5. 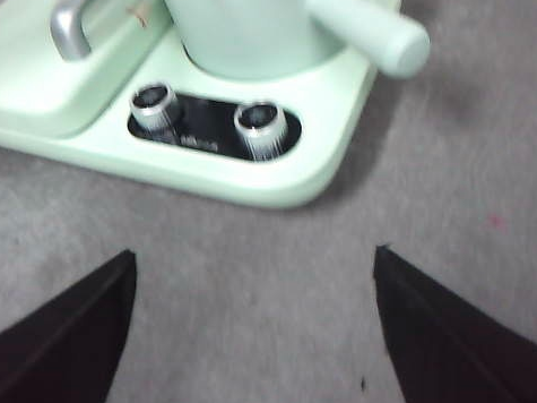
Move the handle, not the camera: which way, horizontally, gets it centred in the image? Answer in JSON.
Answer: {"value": "left"}
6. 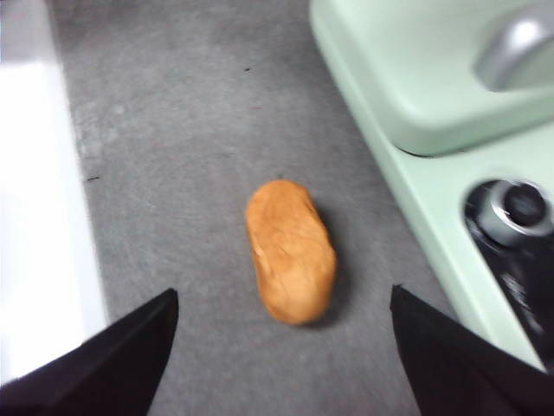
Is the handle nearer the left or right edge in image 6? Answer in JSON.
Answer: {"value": "right"}
